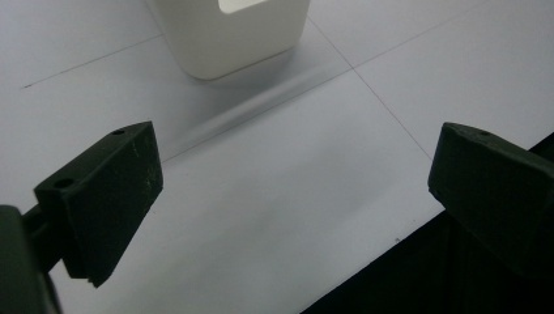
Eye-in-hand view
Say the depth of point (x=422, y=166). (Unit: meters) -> 0.173 m
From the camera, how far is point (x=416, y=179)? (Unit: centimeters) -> 16.9 cm
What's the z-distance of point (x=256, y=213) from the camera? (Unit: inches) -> 6.2 in
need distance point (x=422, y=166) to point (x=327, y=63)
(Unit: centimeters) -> 9.4 cm
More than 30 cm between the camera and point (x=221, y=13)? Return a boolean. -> false
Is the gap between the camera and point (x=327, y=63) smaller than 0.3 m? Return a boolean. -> true
